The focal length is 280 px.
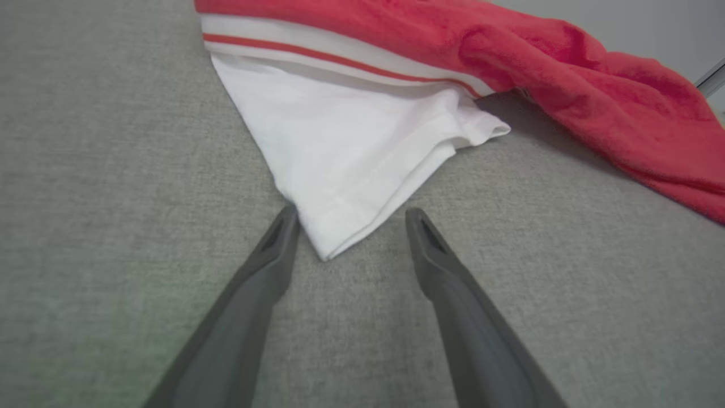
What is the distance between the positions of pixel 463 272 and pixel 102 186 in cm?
12.1

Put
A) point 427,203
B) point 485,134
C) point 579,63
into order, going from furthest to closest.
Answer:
point 579,63, point 485,134, point 427,203

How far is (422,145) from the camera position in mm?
119

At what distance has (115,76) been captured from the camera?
4.85 inches

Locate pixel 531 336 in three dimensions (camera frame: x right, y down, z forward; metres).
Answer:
(0.061, 0.051, 0.098)

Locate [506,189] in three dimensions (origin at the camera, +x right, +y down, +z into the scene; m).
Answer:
(0.070, -0.003, 0.134)

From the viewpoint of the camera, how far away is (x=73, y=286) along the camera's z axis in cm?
7.6

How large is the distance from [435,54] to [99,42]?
0.555ft

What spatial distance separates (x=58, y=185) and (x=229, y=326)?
87 mm

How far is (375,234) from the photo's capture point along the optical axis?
0.355 feet

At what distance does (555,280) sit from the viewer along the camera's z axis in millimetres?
113

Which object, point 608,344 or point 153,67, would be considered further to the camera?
point 153,67

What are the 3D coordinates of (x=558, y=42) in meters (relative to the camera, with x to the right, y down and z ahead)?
(0.141, -0.110, 0.193)

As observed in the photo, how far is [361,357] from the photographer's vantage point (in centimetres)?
8.4

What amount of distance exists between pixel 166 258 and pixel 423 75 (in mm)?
135

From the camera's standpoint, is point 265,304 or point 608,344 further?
point 608,344

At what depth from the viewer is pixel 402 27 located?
127 millimetres

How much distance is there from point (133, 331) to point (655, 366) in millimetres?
187

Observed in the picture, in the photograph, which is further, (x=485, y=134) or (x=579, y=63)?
(x=579, y=63)

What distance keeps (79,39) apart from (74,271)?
0.131 meters

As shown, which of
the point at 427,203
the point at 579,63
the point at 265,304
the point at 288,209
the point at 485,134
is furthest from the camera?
the point at 579,63

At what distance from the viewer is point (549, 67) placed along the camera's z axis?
131 mm

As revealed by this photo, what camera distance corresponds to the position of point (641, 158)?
5.92 inches
